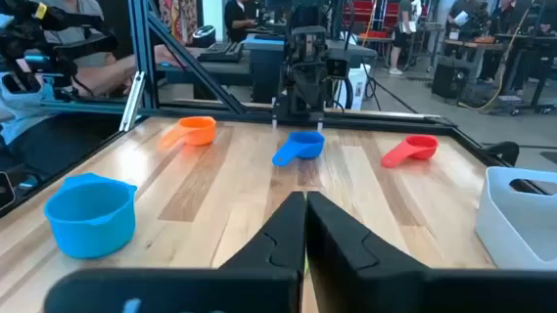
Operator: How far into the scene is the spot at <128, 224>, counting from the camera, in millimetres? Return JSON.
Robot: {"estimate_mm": 345}
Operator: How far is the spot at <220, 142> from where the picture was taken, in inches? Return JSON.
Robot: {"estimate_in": 25.0}
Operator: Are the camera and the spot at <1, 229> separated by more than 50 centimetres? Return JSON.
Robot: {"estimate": false}
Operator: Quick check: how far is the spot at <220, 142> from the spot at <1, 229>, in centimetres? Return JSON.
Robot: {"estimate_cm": 36.0}
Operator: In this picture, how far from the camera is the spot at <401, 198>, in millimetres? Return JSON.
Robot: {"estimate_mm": 478}
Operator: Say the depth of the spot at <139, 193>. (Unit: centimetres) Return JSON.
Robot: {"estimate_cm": 45.2}
